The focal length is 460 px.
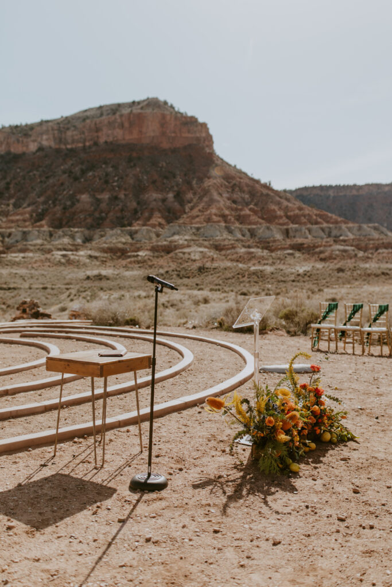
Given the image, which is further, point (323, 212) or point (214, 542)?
point (323, 212)

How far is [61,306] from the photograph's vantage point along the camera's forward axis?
2581cm

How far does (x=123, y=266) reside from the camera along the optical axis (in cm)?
5628

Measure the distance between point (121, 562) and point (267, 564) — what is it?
87 centimetres

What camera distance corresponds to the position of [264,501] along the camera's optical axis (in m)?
3.57

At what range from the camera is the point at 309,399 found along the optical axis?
4.84m

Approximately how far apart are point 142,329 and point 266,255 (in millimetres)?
46039

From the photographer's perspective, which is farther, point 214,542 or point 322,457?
point 322,457

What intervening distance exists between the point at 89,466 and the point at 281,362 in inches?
223

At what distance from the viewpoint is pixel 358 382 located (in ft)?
24.7

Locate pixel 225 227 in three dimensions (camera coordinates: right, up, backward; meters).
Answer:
(4.34, 9.74, -68.81)

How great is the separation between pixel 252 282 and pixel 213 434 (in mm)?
38311

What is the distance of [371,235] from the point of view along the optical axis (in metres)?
72.5

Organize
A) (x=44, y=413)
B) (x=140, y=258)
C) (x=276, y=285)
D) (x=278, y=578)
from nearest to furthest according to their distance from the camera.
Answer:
1. (x=278, y=578)
2. (x=44, y=413)
3. (x=276, y=285)
4. (x=140, y=258)

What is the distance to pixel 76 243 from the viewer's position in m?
64.5

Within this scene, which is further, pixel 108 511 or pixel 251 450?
pixel 251 450

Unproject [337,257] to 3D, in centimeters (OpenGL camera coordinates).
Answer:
(1790, 455, -5888)

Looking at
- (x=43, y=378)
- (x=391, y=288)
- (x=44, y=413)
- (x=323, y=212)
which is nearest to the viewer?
(x=44, y=413)

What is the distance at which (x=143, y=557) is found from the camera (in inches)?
112

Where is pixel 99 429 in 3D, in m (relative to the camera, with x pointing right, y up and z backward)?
(-1.08, -1.52, -5.18)

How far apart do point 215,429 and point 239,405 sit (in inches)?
47.4

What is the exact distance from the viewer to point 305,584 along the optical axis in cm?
260

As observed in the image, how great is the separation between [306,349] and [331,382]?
337cm
